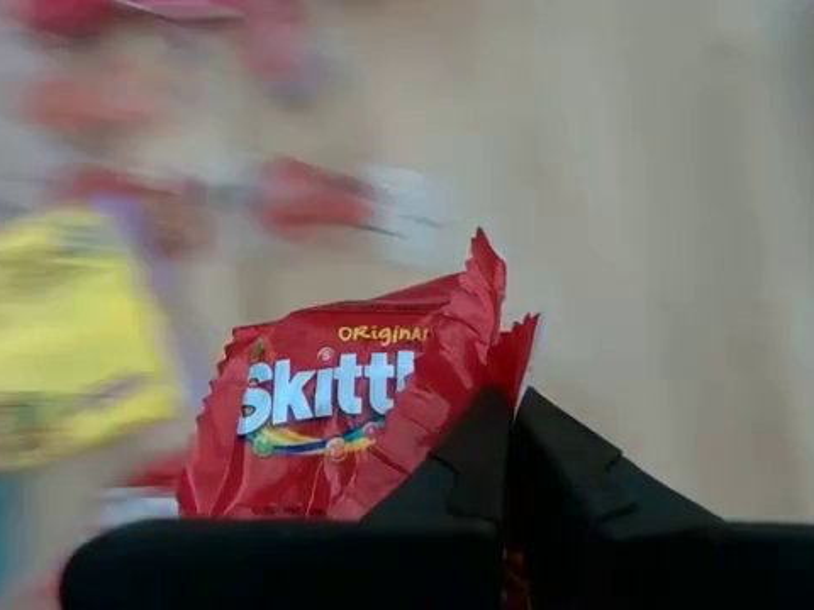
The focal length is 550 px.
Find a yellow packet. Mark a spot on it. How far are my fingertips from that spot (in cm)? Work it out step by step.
Where the fingertips would meet: pixel (508, 403), depth: about 10.9 cm
Yellow packet: pixel (43, 314), depth: about 17.9 cm
Forward = object depth - fingertip depth = 17.9 - 10.9 = 7.0 cm
Right of the fingertips: about -14.6 cm
Down from the fingertips: about -1.7 cm
Distance = sqrt(forward^2 + right^2 + down^2) = sqrt(7.0^2 + (-14.6)^2 + (-1.7)^2) = 16.3 cm
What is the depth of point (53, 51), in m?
0.205
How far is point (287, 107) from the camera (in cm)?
20.5
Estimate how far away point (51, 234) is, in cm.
18.1
